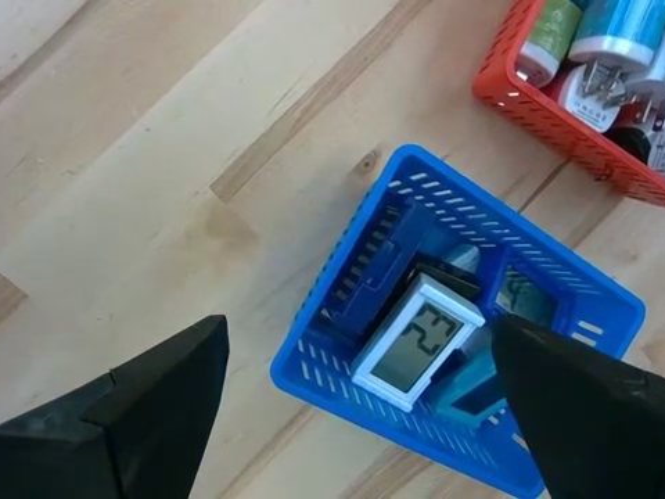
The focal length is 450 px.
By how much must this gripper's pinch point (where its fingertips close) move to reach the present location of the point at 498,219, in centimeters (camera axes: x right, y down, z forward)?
(6.6, -3.4, 9.2)

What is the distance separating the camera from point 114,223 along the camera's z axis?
21.3cm

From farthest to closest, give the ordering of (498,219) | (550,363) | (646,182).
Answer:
(646,182)
(498,219)
(550,363)

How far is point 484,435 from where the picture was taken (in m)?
0.248

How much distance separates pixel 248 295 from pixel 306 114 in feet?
0.321

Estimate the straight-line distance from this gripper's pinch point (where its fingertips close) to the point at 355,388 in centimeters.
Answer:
11.6

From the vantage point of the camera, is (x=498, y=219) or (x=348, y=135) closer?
(x=498, y=219)

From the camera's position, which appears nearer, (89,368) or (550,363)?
(550,363)

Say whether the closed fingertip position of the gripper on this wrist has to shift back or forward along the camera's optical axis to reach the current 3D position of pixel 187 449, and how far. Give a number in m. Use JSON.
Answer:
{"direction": "back", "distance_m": 0.028}

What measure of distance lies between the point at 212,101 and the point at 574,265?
7.38 inches

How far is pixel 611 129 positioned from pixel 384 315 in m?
0.166

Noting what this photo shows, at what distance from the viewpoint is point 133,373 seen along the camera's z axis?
72 millimetres

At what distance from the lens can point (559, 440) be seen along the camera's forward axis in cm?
8.3

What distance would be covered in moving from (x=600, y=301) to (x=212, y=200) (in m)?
0.203

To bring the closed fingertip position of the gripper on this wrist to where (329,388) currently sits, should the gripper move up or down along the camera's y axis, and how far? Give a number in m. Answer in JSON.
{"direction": "down", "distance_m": 0.042}

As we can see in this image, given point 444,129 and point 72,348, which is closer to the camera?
point 72,348

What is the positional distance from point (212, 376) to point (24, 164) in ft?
0.561

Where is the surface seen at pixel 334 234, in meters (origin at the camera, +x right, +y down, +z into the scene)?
(0.001, -0.008, 0.240)

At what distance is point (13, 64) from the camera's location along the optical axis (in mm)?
195

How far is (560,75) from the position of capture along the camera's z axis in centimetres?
23.3

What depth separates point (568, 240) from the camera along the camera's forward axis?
0.901 ft

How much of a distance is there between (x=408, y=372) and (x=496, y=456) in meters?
0.070

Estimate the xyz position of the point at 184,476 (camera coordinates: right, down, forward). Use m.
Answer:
(-0.027, 0.041, 0.081)

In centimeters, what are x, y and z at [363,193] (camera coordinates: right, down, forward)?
(1.6, -3.0, 24.0)

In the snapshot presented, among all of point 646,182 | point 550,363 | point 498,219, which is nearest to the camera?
point 550,363

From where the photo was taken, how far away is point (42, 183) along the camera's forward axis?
0.667ft

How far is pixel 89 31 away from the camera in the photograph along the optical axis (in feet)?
0.656
